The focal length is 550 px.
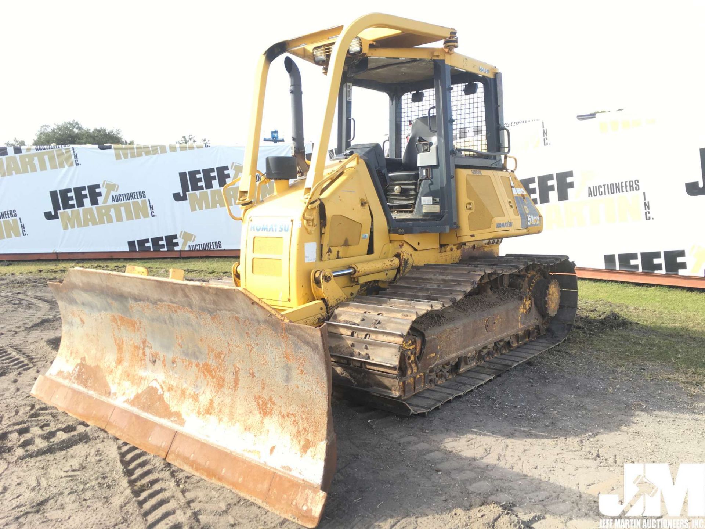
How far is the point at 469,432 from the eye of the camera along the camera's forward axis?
4141 millimetres

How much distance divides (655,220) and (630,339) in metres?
4.49

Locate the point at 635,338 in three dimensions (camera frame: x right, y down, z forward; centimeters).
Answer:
(348, 91, 678)

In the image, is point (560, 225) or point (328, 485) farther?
point (560, 225)

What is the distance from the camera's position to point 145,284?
4.20 metres

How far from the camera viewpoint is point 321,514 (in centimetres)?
293

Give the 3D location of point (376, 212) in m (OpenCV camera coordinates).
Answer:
(0.22, -0.48, 5.08)

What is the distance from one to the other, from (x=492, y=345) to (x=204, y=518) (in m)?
3.50

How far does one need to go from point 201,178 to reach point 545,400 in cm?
1238

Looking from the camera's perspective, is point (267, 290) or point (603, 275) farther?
point (603, 275)

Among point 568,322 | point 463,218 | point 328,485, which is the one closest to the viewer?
point 328,485

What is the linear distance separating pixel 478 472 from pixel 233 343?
1820 mm

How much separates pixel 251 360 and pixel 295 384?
0.43 m

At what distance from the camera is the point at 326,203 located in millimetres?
4547

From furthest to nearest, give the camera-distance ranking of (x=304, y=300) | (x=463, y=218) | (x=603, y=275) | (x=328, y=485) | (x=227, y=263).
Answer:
(x=227, y=263) > (x=603, y=275) > (x=463, y=218) > (x=304, y=300) > (x=328, y=485)

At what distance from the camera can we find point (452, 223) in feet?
17.8

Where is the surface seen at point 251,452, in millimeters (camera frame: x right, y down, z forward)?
(-626, 1169, 3430)

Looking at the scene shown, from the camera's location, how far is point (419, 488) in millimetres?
3359

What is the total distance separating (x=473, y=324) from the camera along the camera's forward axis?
5.26 meters

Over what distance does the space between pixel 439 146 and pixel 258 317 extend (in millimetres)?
2728

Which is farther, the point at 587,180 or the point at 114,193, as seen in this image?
the point at 114,193

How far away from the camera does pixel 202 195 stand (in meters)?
15.2

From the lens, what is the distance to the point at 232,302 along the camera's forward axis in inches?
144
